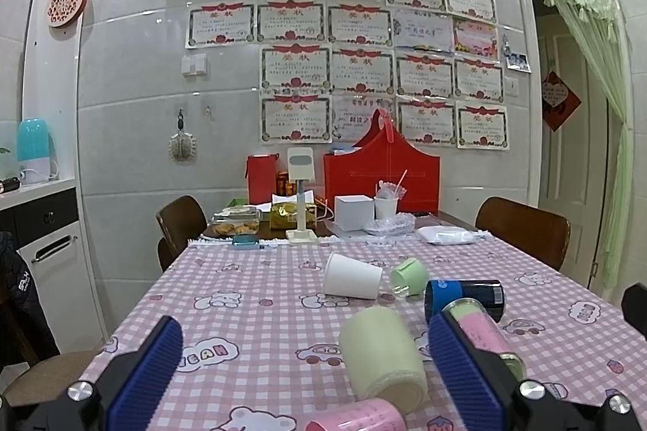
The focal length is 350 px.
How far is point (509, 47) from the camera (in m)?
1.283
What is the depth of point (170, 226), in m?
0.883
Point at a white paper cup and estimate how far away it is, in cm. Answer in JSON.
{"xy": [352, 279], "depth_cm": 54.5}
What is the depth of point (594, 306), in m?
0.443
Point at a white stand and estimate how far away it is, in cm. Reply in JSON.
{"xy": [302, 235], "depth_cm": 90.2}
